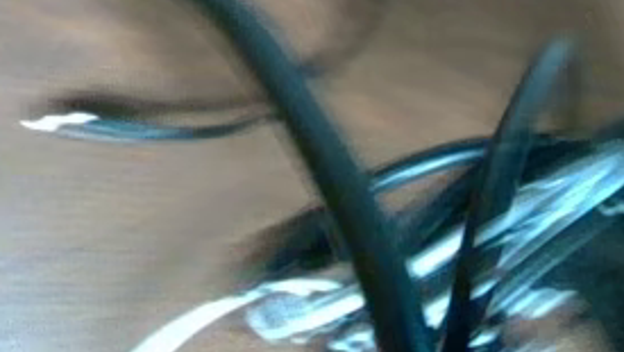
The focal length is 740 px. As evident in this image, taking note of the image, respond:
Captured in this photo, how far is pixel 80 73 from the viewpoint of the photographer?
260 millimetres

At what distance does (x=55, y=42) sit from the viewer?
0.26 meters

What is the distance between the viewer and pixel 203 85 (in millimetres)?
288

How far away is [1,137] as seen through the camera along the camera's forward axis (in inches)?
9.81

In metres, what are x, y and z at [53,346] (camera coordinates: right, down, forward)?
(-0.084, 0.057, 0.268)

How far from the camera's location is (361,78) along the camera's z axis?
0.34 metres

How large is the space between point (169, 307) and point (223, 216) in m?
0.04

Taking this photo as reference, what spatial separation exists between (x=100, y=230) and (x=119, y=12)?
0.246 ft

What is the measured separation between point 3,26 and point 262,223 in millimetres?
119

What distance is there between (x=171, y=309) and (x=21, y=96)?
0.308ft

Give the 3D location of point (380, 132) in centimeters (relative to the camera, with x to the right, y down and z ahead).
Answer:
(3.3, -2.0, 34.6)

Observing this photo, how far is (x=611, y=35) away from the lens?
463 mm

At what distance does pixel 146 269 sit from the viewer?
0.28m

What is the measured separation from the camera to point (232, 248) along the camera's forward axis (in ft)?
1.00

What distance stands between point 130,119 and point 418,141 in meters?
0.15

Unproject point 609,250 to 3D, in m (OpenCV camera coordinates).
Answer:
(0.080, 0.021, 0.190)

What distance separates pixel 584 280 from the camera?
0.19m
